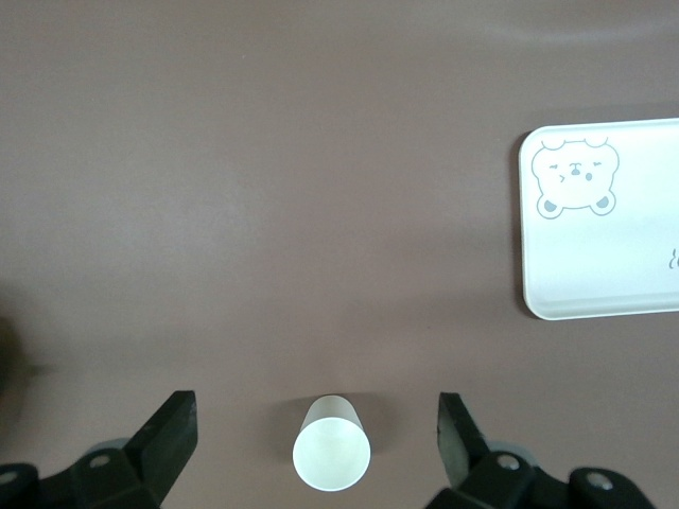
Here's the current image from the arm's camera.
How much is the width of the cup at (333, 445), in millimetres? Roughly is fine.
74mm wide.
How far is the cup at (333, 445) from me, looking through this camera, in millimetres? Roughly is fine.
Roughly 413mm from the viewpoint.
